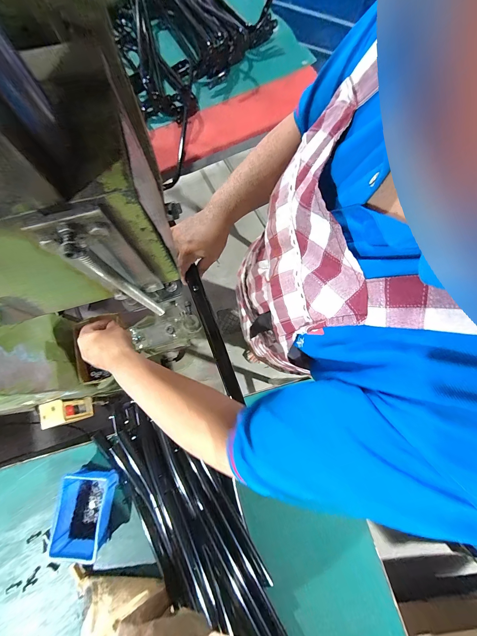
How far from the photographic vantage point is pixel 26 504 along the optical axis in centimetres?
54.4

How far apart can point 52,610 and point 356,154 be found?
92.2cm

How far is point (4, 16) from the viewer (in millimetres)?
164

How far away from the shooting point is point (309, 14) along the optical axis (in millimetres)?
1367

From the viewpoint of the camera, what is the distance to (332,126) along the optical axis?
236mm

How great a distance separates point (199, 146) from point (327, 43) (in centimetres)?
135.1

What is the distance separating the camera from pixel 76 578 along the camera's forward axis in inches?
19.94

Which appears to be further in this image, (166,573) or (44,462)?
(44,462)

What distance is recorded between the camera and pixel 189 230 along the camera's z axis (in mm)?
387

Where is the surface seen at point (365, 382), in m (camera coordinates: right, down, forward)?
(0.095, 0.048, 0.186)

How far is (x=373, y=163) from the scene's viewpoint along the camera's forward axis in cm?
20.1

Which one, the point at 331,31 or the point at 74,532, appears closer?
the point at 74,532

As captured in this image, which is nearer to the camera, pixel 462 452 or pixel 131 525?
pixel 462 452

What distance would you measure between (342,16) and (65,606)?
252.8cm

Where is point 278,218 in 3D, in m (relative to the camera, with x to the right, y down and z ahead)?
(0.046, -0.114, 0.284)

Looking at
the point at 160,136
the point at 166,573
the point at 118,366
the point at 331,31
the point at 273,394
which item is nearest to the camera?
the point at 273,394

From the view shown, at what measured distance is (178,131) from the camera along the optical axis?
686 millimetres

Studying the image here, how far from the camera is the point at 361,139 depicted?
20.8 cm

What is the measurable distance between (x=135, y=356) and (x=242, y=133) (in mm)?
658

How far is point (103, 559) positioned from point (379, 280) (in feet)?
2.425

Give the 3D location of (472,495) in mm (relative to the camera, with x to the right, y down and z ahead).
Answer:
(123, 93, 130)

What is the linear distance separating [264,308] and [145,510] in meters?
0.517

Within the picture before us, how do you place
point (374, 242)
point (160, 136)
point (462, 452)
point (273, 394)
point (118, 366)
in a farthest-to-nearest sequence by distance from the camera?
point (160, 136) → point (118, 366) → point (273, 394) → point (374, 242) → point (462, 452)
